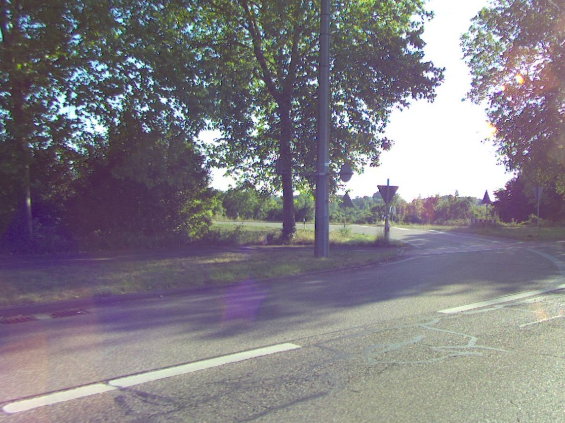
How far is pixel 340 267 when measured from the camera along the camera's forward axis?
534 inches

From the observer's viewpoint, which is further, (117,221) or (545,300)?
(117,221)

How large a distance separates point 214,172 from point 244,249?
7.17 meters

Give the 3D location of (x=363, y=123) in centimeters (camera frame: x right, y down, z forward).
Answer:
(324, -337, 1953)

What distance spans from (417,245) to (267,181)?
26.8 ft

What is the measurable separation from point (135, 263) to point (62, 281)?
371cm

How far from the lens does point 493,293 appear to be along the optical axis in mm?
9105

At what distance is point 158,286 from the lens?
938 centimetres

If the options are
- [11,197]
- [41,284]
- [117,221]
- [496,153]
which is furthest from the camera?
[496,153]

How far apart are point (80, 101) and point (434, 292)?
10.3 meters

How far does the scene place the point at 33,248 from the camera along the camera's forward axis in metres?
15.7

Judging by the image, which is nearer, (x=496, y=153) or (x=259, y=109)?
(x=259, y=109)

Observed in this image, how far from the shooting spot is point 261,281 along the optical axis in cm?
1084

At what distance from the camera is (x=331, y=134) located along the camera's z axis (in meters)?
19.4

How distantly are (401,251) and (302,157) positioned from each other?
583 centimetres

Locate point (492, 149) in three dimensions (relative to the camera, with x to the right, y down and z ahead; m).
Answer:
(16.57, -4.76, 38.22)

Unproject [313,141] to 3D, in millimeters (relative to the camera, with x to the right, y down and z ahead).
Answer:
(1250, -2646, 19282)

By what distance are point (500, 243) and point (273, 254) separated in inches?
522

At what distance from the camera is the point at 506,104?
34.4m

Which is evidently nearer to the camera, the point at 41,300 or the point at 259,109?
the point at 41,300

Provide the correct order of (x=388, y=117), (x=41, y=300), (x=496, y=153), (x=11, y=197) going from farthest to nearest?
(x=496, y=153) → (x=388, y=117) → (x=11, y=197) → (x=41, y=300)

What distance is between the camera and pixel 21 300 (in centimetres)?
771

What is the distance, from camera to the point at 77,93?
13.4m
